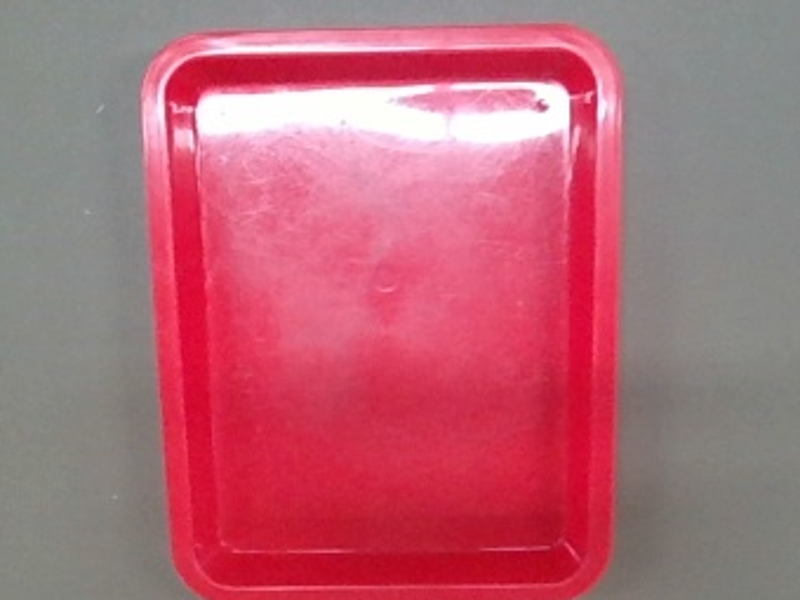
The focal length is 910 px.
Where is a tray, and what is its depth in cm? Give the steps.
Position in the image: (382, 340)
Endpoints: (156, 320), (620, 313)
Size in pixels = sqrt((620 - 156)**2 + (320 - 313)**2) = 464 px
True size ~ 26.6 cm
Depth = focal length * true size / size in pixels = 910 * 26.6 / 464 = 52.2 cm
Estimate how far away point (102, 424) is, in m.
0.566
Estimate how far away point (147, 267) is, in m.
0.548
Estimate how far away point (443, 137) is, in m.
0.529
